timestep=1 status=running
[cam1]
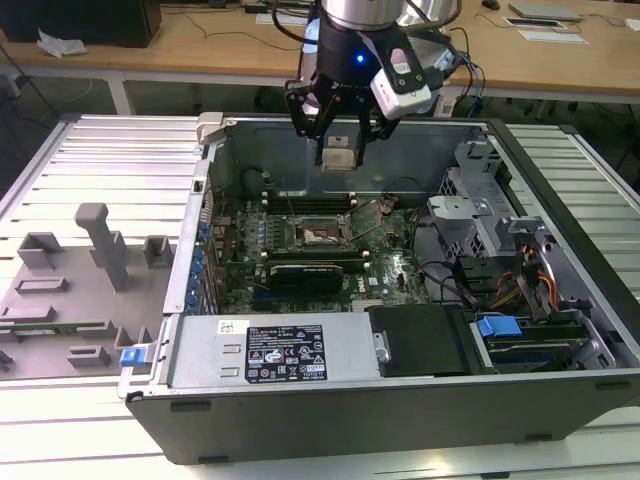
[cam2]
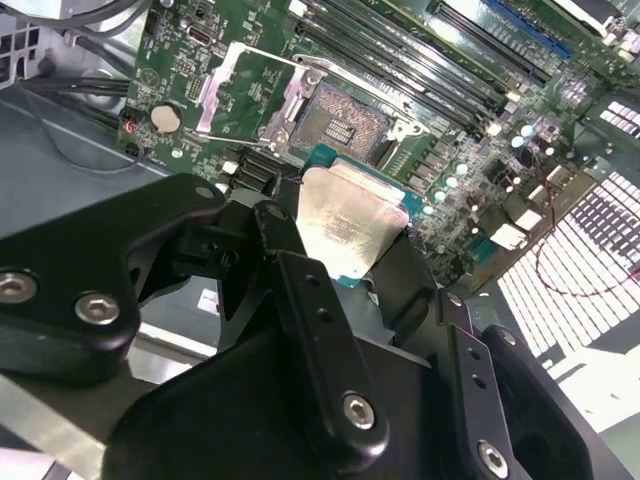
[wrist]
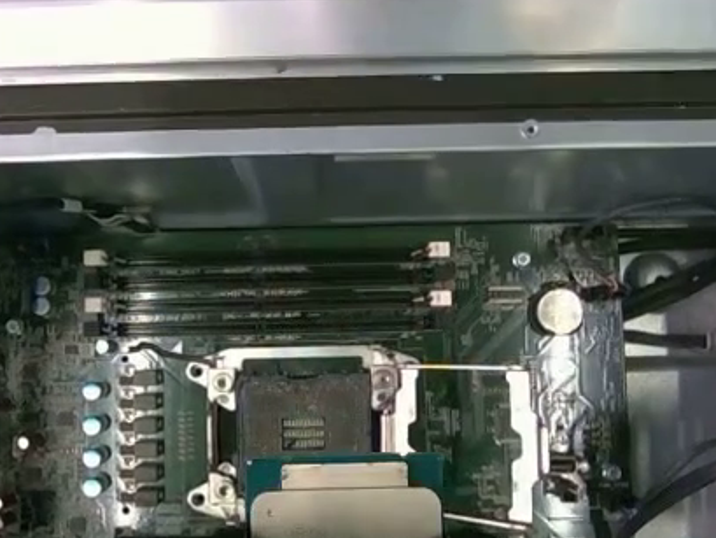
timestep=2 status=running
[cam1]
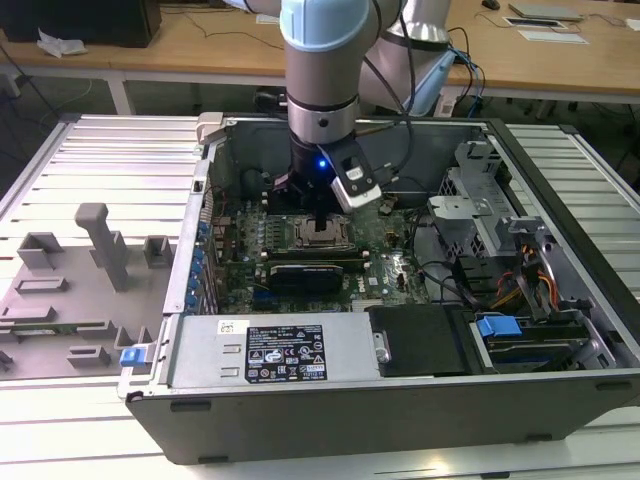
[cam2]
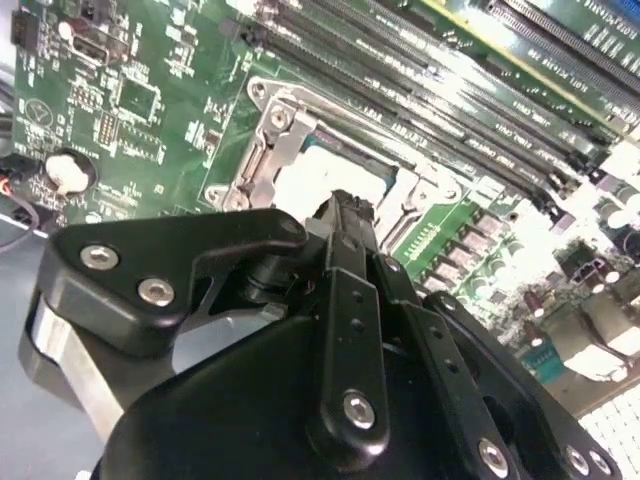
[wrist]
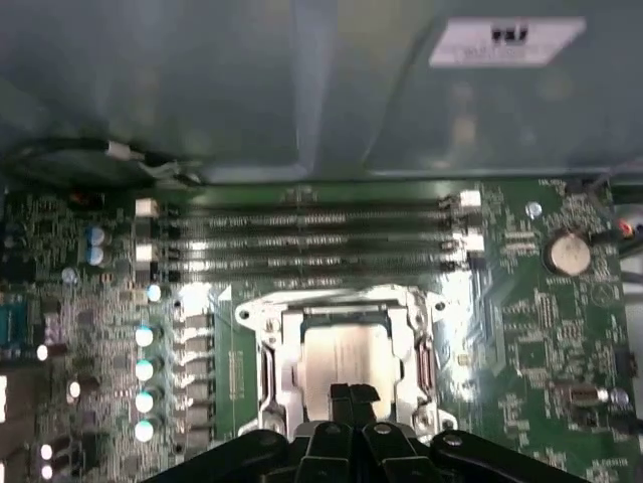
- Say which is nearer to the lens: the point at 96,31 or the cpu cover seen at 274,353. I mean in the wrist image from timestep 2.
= point at 96,31
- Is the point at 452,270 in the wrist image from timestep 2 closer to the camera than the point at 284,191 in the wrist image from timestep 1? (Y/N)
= Y
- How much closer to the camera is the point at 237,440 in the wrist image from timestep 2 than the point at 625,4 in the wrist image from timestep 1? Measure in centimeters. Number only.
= 25.2
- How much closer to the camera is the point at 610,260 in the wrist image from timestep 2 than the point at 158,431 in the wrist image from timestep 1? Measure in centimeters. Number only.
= 9.4
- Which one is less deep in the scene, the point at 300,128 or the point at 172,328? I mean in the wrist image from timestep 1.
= point at 300,128
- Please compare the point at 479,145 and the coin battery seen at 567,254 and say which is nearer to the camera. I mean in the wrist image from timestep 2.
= point at 479,145
